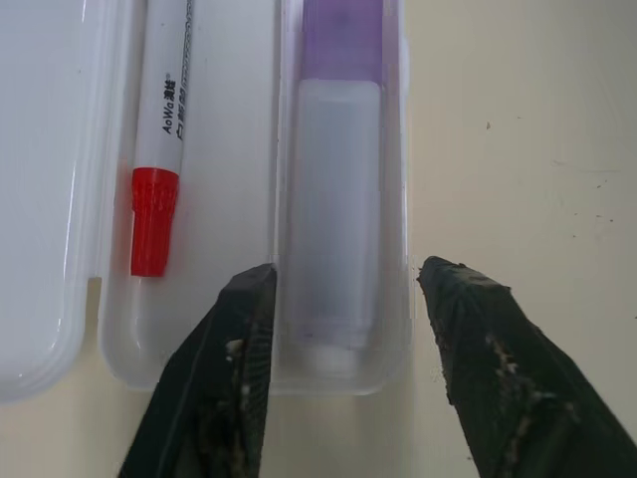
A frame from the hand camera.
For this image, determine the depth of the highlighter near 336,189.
12.6 centimeters, roughly.
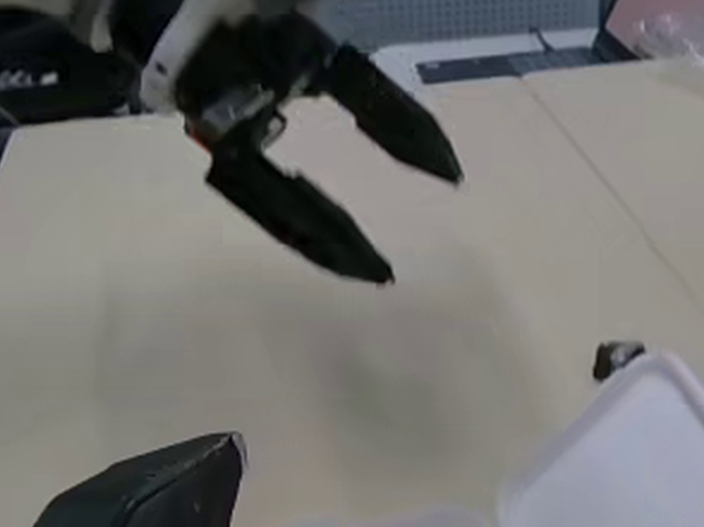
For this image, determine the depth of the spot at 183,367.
46.8 centimeters, roughly.
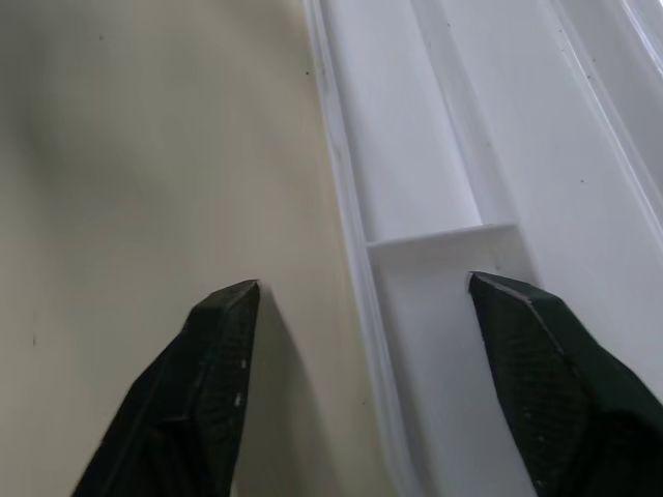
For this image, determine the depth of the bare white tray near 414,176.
11.7 centimeters, roughly.
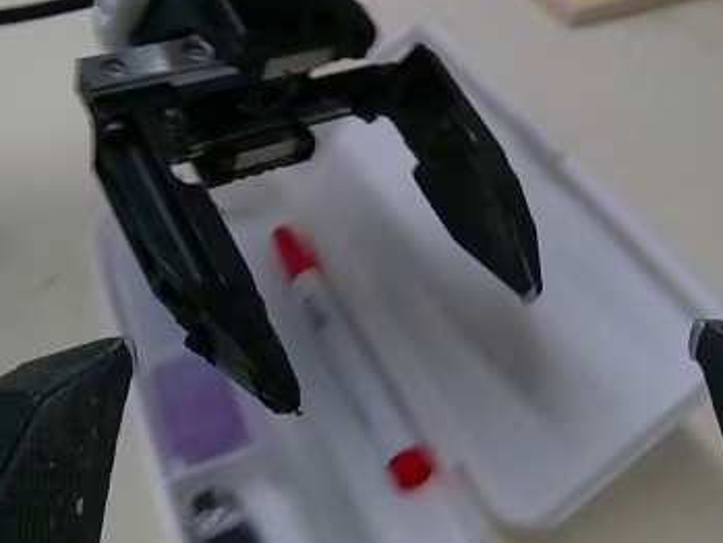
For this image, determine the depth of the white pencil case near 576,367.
25.0 centimeters, roughly.
